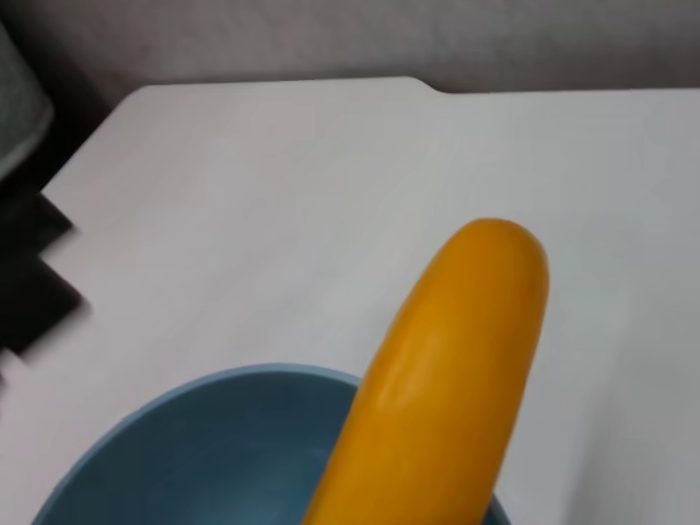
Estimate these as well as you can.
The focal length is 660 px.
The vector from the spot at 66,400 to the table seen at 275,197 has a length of 20.0 centimetres.
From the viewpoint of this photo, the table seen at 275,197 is 49.9 centimetres away.
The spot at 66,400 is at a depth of 43.9 centimetres.
